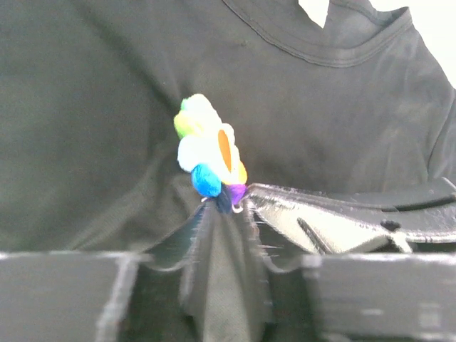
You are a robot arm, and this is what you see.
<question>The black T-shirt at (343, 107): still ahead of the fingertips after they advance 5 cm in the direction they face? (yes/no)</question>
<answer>Yes</answer>
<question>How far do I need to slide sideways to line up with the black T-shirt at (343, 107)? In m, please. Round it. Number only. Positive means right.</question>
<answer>+0.09</answer>
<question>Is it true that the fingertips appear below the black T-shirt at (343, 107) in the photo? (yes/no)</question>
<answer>Yes</answer>
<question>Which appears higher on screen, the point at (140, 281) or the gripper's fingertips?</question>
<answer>The gripper's fingertips</answer>
